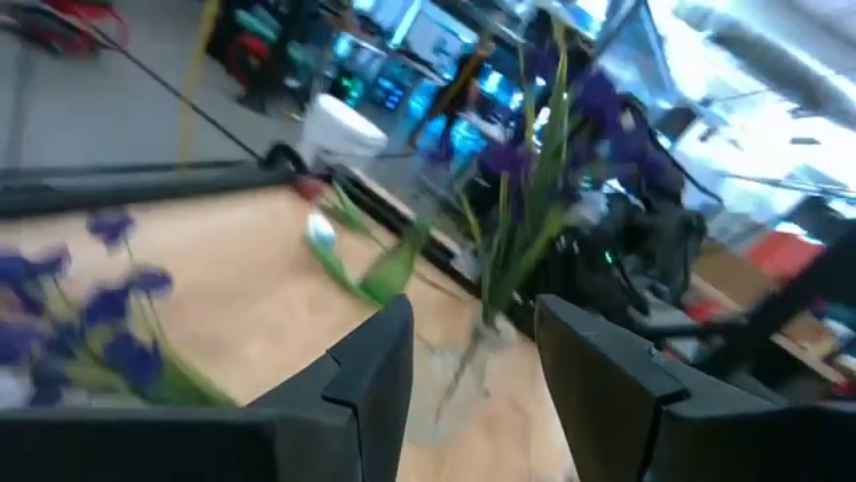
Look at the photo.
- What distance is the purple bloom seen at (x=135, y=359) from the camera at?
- About 26.9 centimeters
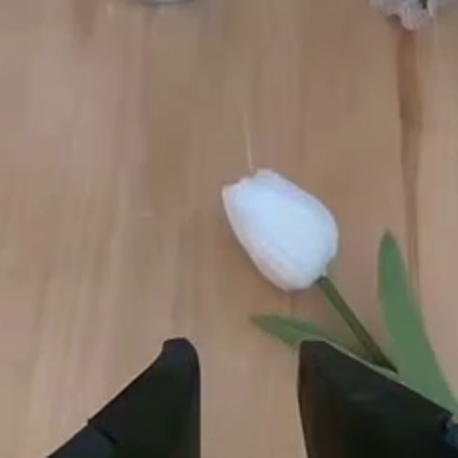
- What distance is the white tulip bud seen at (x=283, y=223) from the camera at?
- About 22.4 centimeters
